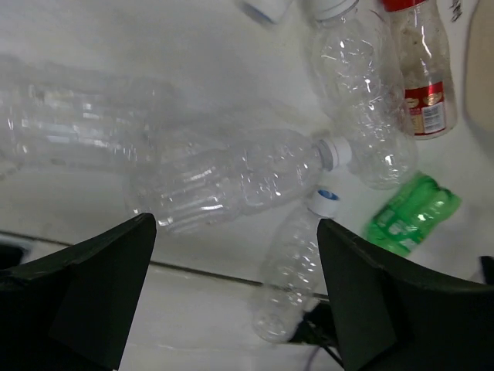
Operator: Of the gripper's right or left sides in the wrist camera view, which one lacks the red-capped bottle @ (x=417, y=27)?
Robot: left
Operator: Under the rule 'ignore the green bottle @ (x=422, y=204) unless it is the nearer of it and the red-capped bottle @ (x=417, y=27) to the lens', is the green bottle @ (x=422, y=204) ignored?
Robot: yes
Operator: To drag a selection box from the center of the white cap @ (x=323, y=204) to the center of the red-capped bottle @ (x=417, y=27) in top-origin pixel coordinates, would the y displacement be positive or negative?
Robot: negative
Operator: Is there more horizontal room between the green bottle @ (x=422, y=204) and the right edge of the photo than between it and the left edge?
Robot: no
Operator: Setting something down next to the white cap @ (x=323, y=204) but not between the white cap @ (x=323, y=204) and the green bottle @ (x=422, y=204), which side of the white cap @ (x=323, y=204) should it go, left or right?
Robot: left
Operator: Zoomed in at the bottom of this image and scrolling up, which of the red-capped bottle @ (x=417, y=27) or the green bottle @ (x=422, y=204) comes into view first?
Robot: the green bottle
